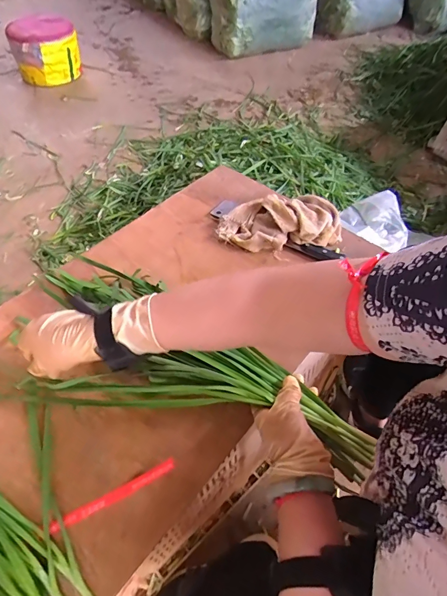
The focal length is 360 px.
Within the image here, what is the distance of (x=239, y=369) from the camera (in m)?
0.469

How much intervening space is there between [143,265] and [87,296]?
0.108 metres

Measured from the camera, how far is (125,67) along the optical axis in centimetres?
229.3

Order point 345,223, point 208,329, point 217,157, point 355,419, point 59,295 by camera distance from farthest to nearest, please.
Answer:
point 217,157 > point 345,223 > point 355,419 > point 59,295 > point 208,329

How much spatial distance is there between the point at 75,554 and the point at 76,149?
63.04 inches

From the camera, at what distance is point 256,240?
656 millimetres

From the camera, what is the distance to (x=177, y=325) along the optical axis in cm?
37.6

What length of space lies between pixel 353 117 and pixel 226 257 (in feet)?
6.457

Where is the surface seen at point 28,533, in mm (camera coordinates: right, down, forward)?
(-202, 244, 378)

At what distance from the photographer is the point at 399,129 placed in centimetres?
194.5

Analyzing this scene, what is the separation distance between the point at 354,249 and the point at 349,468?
396 mm

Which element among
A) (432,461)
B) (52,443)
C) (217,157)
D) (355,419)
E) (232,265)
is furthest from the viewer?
(217,157)

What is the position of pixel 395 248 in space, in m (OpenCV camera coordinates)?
(0.438, -0.126, 0.930)

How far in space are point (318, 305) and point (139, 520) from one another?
0.985 feet

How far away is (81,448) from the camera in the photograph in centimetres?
43.7

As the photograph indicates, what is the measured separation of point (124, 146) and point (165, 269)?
1.265 m

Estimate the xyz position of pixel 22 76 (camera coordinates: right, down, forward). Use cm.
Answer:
(-111.7, -123.1, 203.0)

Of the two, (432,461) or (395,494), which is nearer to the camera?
(432,461)

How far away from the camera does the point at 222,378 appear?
0.447 metres

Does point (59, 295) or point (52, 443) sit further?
point (59, 295)

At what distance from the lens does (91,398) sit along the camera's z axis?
45.5cm

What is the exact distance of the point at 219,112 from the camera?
202.9 cm

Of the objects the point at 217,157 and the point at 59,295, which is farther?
the point at 217,157
